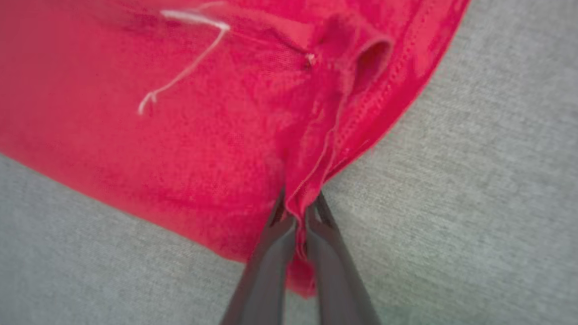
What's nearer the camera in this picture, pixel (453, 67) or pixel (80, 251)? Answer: pixel (453, 67)
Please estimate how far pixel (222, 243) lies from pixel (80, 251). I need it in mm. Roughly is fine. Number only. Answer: 76
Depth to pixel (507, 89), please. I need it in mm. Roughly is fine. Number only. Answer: 82
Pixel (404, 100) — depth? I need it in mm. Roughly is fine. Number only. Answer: 85
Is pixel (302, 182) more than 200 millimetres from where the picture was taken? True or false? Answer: false
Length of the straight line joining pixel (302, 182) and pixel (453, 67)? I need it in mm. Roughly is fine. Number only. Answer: 67
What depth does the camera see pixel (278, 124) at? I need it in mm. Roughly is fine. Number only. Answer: 93
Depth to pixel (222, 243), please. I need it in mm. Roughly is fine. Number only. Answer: 101
